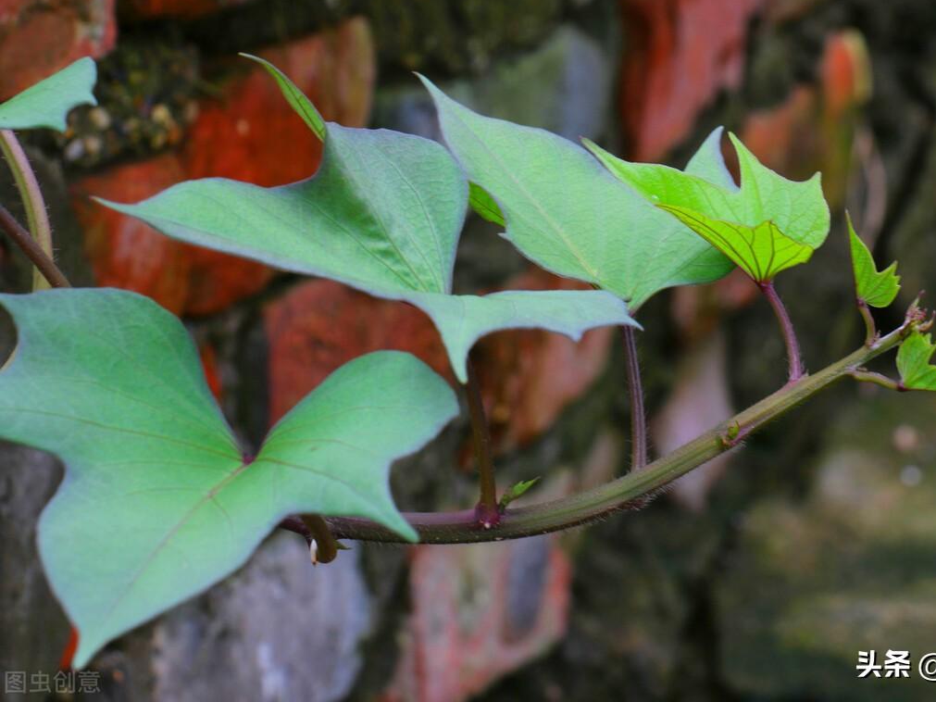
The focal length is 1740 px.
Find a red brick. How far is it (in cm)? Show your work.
Position in the image: (231, 154)
Endpoints: (113, 284), (367, 24)
Size in pixels = sqrt((367 - 113)^2 + (284 - 24)^2) = 363 px
True size ≈ 10.5 cm
Depth = focal length * true size / size in pixels = 1740 * 10.5 / 363 = 50.3 cm
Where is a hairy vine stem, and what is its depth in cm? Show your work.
Position in the image: (623, 484)
Endpoints: (290, 529), (921, 320)
Size in pixels = sqrt((921 - 290)^2 + (529 - 320)^2) = 665 px
True size ≈ 13.0 cm
Depth = focal length * true size / size in pixels = 1740 * 13.0 / 665 = 34.0 cm
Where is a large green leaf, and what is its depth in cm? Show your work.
Position in the image: (368, 232)
Endpoints: (101, 201), (630, 321)
Size in pixels = sqrt((630 - 101)^2 + (321 - 201)^2) = 542 px
True size ≈ 10.4 cm
Depth = focal length * true size / size in pixels = 1740 * 10.4 / 542 = 33.4 cm
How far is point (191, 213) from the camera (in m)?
0.315
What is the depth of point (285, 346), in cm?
53.8
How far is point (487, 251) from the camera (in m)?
0.629
